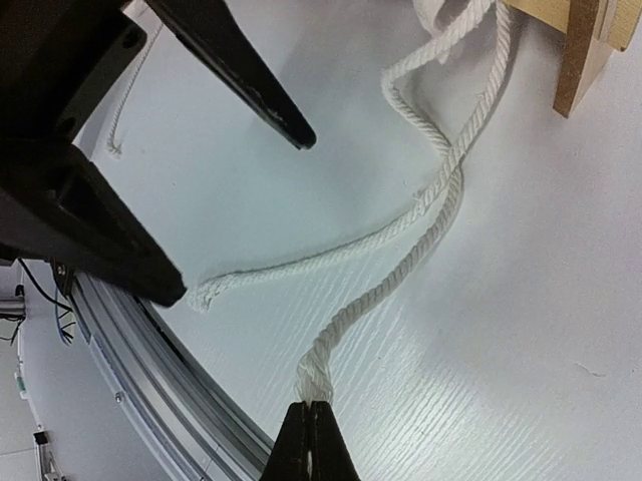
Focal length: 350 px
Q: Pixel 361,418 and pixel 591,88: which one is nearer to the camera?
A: pixel 591,88
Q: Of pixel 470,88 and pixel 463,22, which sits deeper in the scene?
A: pixel 470,88
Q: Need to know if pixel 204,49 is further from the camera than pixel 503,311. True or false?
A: false
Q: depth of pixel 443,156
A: 6.3 in
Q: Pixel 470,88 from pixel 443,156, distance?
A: 1.6 in
